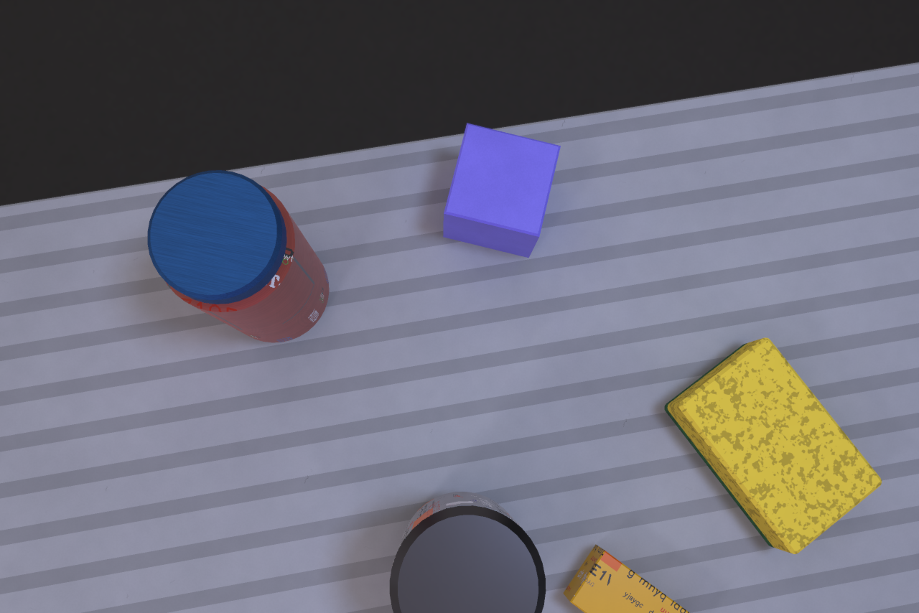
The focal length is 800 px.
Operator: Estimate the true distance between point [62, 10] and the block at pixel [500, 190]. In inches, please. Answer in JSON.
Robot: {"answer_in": 49.8}
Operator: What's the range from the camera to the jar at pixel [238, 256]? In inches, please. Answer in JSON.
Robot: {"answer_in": 14.1}
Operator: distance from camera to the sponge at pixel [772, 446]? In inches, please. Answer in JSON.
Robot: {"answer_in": 18.2}
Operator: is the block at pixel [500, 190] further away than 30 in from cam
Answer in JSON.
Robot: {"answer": false}
